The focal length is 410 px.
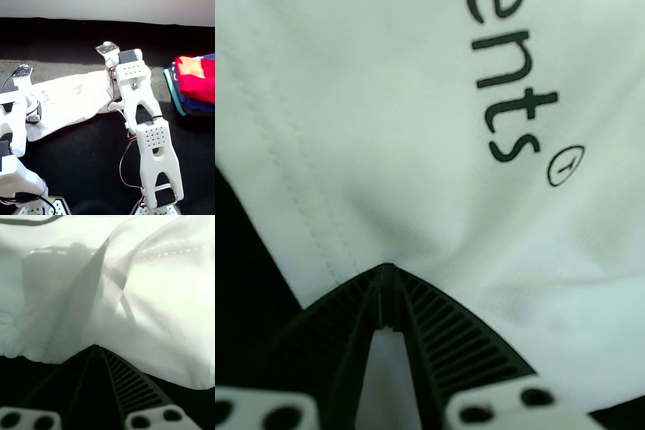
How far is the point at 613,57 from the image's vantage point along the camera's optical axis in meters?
0.143

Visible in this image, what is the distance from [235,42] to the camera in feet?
0.399

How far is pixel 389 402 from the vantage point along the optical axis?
0.551 ft

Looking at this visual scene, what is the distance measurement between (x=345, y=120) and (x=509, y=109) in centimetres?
5.8

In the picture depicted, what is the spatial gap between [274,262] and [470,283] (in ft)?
0.243

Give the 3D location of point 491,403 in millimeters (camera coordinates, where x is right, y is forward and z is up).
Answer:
(13, 89, -41)

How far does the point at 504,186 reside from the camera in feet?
0.496

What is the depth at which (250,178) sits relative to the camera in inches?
5.38

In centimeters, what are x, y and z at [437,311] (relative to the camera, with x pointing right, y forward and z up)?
(0.2, 12.2, -2.9)

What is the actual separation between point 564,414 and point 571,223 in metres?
0.090

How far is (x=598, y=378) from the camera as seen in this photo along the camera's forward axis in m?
0.186

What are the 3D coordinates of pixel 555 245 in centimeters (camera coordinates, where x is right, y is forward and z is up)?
(5.0, 16.3, -1.2)

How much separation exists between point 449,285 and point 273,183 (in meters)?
0.076

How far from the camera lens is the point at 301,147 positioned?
135mm

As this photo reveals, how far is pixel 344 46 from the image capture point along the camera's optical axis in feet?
0.423

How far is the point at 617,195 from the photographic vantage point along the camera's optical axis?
0.161m

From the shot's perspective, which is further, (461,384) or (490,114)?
(490,114)

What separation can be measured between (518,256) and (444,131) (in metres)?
0.058

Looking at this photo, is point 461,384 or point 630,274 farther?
point 630,274

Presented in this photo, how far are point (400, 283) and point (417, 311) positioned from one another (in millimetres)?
16

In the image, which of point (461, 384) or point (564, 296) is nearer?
point (461, 384)
